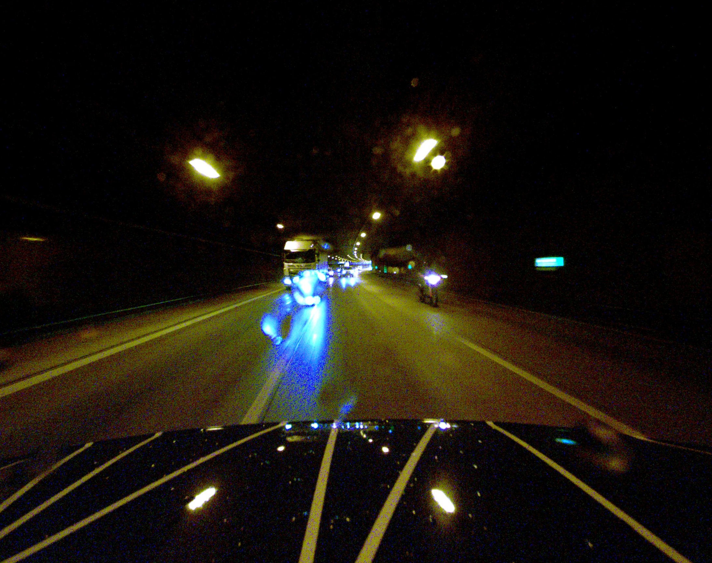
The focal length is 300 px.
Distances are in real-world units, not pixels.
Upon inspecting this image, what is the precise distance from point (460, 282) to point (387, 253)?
29.8 meters

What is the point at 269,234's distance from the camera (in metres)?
25.8

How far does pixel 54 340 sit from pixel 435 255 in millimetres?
21576

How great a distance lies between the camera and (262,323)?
926 centimetres

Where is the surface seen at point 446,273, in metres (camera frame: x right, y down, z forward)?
(6.35, -0.57, 21.36)

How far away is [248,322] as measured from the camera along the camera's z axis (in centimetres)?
953

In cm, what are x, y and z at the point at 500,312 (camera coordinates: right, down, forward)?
(476, 102, 1020)

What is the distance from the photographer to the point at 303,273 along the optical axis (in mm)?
22108

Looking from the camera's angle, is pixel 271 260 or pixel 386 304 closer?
pixel 386 304

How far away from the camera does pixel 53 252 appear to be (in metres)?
8.28

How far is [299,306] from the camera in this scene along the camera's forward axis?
1313cm

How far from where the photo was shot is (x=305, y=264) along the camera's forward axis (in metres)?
22.2

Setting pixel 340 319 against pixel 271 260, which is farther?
pixel 271 260

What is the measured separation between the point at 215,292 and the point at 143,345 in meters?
13.8

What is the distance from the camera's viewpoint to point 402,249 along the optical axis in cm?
3550

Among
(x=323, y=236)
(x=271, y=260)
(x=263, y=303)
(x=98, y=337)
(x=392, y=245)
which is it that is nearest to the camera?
(x=98, y=337)

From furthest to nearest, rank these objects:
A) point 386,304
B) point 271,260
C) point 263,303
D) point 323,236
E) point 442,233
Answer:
point 271,260 → point 323,236 → point 442,233 → point 263,303 → point 386,304

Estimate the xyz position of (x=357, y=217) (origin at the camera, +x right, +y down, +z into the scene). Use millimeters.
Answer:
(55, -4391, 20126)

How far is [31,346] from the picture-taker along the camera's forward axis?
6646mm

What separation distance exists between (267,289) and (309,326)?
1742 cm

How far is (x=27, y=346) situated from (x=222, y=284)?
47.8 ft

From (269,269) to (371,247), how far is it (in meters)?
25.2

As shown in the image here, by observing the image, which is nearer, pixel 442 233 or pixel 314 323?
pixel 314 323
